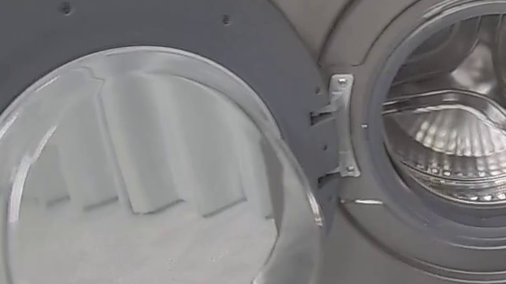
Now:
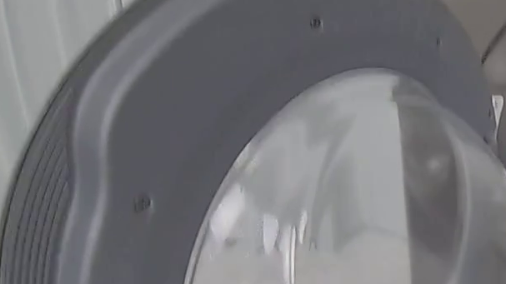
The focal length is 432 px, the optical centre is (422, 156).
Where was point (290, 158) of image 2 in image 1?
[37, 117]
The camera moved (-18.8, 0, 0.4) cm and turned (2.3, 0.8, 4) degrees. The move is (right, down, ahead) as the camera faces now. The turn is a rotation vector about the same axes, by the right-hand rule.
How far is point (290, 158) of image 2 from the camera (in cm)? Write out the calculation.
In image 1: (37, 117)
Lens distortion: too large to triangulate
Depth ≈ 21.8 cm
